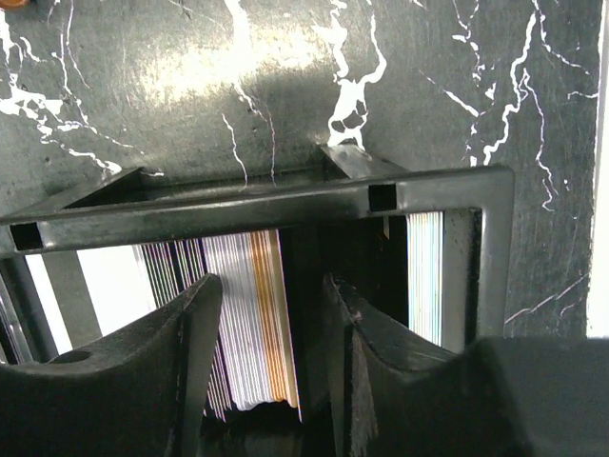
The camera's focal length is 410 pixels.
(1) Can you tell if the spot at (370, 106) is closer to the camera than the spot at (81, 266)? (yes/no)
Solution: No
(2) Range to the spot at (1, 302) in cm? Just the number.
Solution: 11.1
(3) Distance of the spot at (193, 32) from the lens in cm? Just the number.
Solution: 15.9
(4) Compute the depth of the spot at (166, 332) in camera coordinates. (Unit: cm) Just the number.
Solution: 8.7
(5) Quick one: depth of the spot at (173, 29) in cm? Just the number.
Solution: 15.8
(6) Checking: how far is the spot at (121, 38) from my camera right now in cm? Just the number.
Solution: 15.7
